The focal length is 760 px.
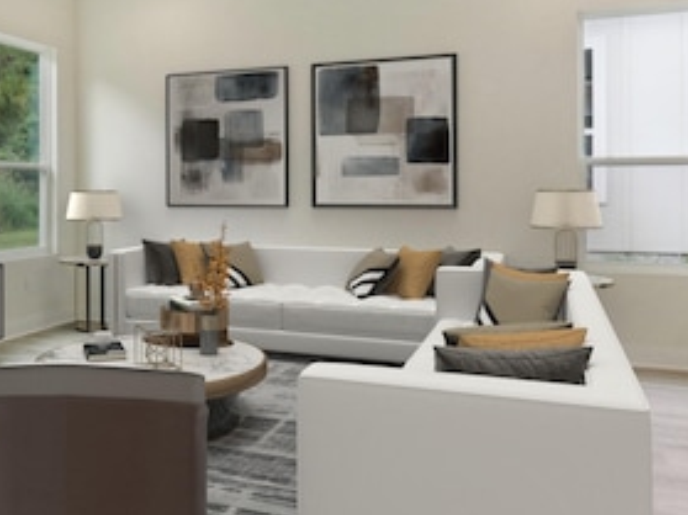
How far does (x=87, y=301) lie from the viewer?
241 inches

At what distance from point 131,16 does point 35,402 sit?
5340mm

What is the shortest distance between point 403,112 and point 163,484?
14.5 feet

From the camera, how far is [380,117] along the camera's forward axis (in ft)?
19.4

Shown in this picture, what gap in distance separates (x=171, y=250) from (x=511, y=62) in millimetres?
2891

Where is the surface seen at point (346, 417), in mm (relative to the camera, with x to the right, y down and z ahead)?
(-8, 399, 1993)

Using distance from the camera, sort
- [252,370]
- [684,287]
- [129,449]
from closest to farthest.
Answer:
[129,449] → [252,370] → [684,287]

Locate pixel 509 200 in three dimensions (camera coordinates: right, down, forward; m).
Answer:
(1.15, -0.43, 5.78)

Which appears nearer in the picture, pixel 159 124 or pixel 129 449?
pixel 129 449

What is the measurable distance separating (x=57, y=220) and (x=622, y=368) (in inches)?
207

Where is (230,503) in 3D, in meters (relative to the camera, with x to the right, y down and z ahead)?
(-0.45, 0.95, 3.00)

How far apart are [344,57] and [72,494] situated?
15.6ft

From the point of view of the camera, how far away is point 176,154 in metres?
6.34

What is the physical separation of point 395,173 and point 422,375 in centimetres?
403

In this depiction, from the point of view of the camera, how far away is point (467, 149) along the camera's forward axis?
5.82 meters

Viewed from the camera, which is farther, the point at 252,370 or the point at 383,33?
the point at 383,33

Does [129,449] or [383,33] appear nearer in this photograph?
[129,449]

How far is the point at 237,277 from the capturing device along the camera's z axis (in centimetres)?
576

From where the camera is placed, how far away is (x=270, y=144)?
6150 mm

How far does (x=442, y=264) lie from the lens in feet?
18.0

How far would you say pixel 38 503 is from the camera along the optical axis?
1.78m

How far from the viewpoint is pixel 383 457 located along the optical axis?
6.48ft

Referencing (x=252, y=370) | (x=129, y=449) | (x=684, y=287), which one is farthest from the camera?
(x=684, y=287)
